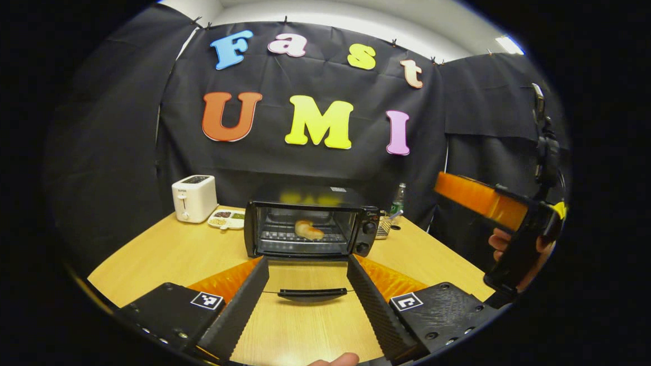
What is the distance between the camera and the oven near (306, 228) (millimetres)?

432mm

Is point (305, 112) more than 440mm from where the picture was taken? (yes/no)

yes

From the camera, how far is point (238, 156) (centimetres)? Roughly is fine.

73cm

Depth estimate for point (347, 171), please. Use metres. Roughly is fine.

0.86m

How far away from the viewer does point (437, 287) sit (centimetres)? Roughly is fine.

7cm

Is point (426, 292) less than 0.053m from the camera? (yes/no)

no

